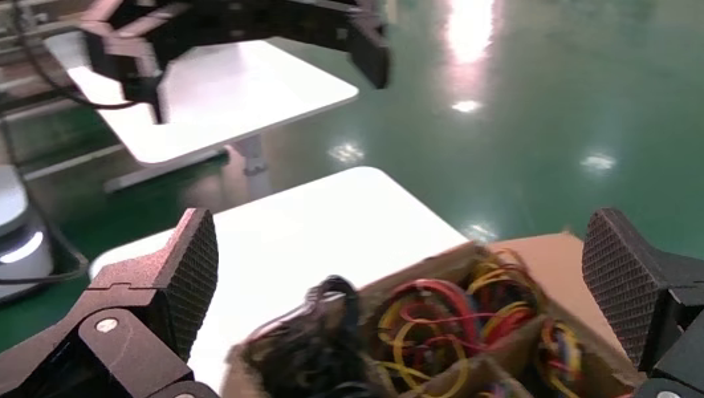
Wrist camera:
When you look at this photo, can you tell me which of the two, pixel x=94, y=243 or pixel x=297, y=262, is positioned farther away from the camera that took it? Pixel x=94, y=243
Any bundles in view? (Y/N) Y
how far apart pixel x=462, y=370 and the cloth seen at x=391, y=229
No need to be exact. Not visible
camera-to-pixel x=497, y=228 minus camera-to-pixel x=354, y=341? No need to be exact. 153cm
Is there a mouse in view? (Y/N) N
